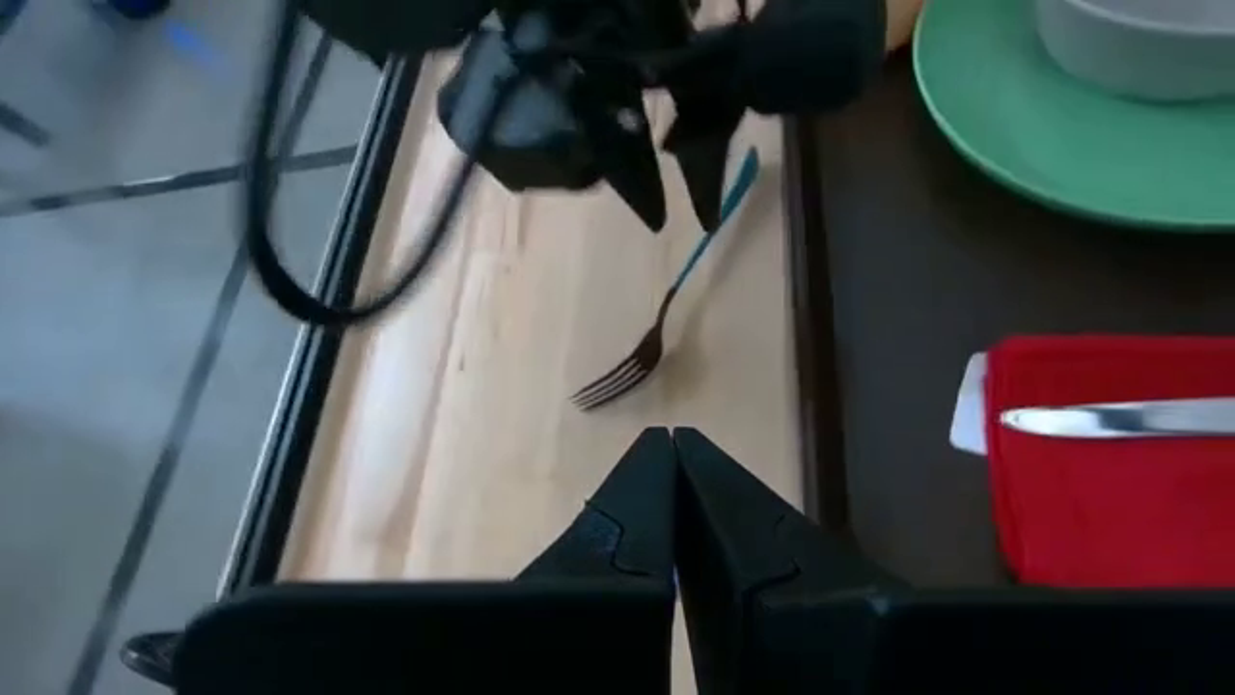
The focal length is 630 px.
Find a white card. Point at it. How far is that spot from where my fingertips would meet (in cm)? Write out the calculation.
Where the fingertips would meet: at (679, 461), depth ≈ 11.0 cm
White card: at (967, 435), depth ≈ 30.6 cm
Ahead = object depth − fingertip depth = 30.6 − 11.0 = 19.6 cm
Right of the fingertips ≈ 16.1 cm
Down from the fingertips ≈ 2.2 cm
Total distance = √(ahead² + right² + down²) = √(19.6² + 16.1² + 2.2²) = 25.5 cm
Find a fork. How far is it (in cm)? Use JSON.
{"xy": [614, 385], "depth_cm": 38.0}
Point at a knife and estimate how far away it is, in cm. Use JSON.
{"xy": [1199, 416], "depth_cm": 27.1}
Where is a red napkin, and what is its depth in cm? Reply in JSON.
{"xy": [1116, 504], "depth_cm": 26.7}
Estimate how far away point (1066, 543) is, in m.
0.263
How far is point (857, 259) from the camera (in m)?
0.363
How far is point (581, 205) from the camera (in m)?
0.447
